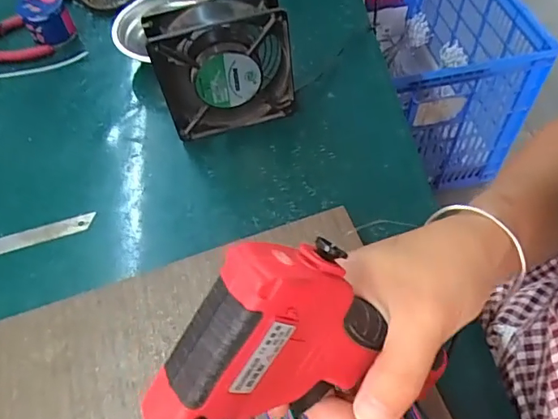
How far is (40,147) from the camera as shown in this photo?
0.507 m

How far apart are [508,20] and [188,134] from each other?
3.032ft

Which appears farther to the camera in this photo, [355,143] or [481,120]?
[481,120]

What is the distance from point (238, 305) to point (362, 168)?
0.309 meters

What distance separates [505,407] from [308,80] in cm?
35.5

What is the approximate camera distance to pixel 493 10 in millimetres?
1156

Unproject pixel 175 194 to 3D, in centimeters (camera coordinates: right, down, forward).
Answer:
(-9.6, -1.4, 46.0)

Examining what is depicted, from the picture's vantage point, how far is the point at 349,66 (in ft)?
1.794

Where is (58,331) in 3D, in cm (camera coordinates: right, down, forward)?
(-15.9, 8.8, 35.8)

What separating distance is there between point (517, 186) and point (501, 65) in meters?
0.765

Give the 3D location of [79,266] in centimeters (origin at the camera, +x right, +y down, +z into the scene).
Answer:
(-16.8, 4.8, 42.0)

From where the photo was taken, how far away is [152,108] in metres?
0.520

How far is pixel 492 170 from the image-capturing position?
48.94 inches

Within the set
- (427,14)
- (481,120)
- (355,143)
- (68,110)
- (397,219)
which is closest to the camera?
(397,219)

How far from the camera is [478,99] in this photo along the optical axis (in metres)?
1.040

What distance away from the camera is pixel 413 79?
3.070 feet

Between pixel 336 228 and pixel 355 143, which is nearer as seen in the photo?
pixel 336 228

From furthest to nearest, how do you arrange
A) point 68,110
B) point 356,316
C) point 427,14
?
1. point 427,14
2. point 68,110
3. point 356,316

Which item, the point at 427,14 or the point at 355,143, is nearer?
the point at 355,143

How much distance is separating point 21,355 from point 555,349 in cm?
36.1

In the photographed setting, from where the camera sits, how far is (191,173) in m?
0.475

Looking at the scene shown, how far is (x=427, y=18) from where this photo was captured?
4.732 ft

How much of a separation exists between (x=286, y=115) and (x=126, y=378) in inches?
11.33
